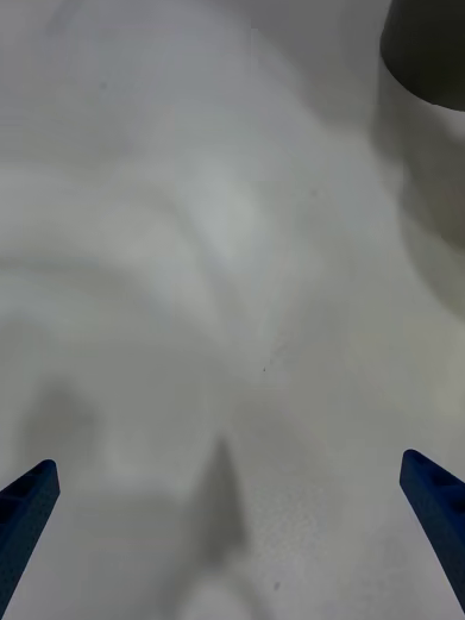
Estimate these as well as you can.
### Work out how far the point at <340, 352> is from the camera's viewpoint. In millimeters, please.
356 mm

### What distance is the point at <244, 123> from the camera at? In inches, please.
17.5 in

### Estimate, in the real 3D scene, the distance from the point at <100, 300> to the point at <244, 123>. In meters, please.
0.223 m

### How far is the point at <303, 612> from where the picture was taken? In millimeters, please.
280 mm

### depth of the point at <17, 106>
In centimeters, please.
41.7 cm

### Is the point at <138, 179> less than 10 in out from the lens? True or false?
false

